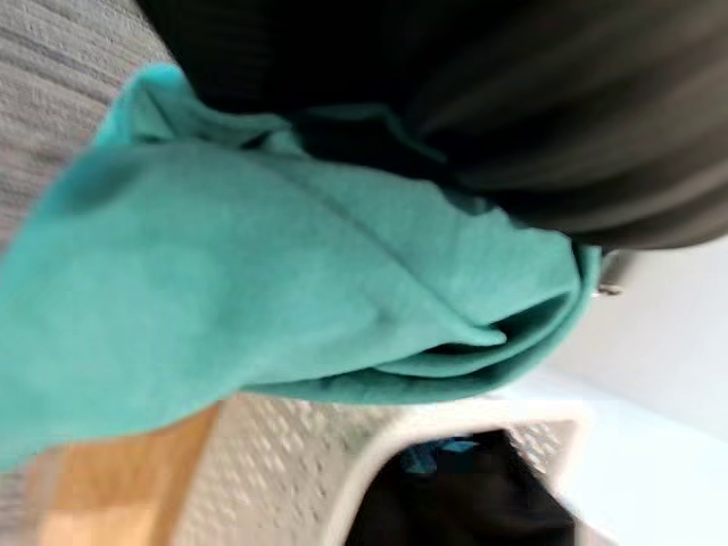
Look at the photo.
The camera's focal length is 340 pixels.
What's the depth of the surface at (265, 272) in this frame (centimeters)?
I'd say 7.5 centimeters.

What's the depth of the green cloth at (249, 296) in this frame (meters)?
Maybe 0.076 meters.

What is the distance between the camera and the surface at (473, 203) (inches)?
3.2 inches or so.

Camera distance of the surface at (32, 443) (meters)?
The surface at (32, 443) sits about 0.085 meters away.

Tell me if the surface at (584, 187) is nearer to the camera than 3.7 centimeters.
No.

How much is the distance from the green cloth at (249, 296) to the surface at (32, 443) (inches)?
About 2.7 inches.

